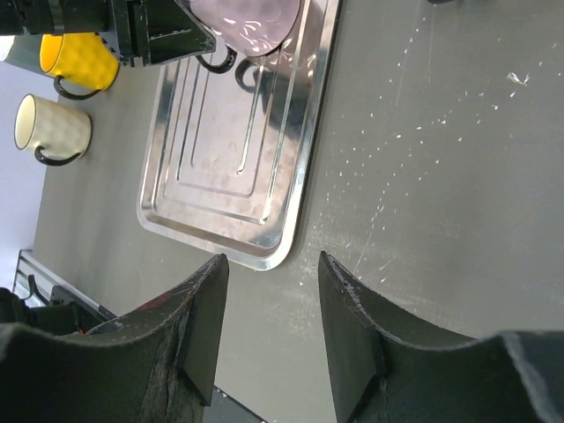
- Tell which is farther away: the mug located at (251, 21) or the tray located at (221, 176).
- The tray
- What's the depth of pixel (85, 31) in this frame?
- 0.261 m
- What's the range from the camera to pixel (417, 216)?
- 0.255 m
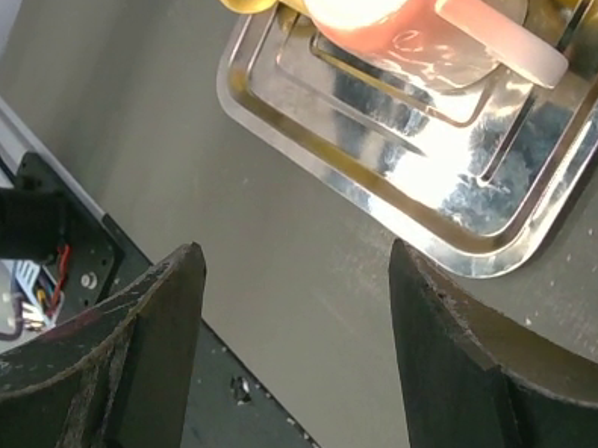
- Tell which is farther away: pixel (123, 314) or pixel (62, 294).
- Pixel (62, 294)
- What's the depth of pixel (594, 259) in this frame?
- 0.269 m
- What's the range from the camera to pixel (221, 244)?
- 0.424 m
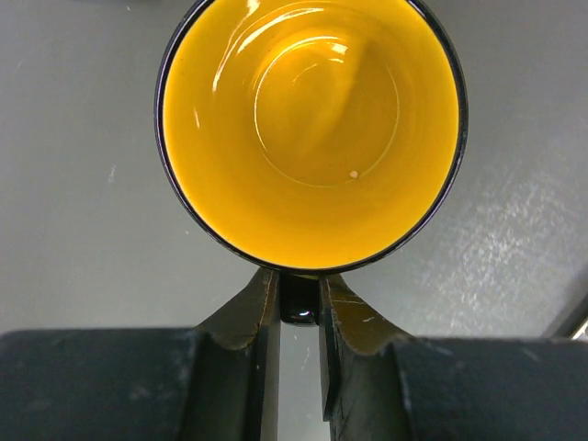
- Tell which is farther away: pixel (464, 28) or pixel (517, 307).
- Pixel (517, 307)
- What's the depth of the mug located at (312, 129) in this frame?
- 0.149 m
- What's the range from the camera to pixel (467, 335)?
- 0.206 m
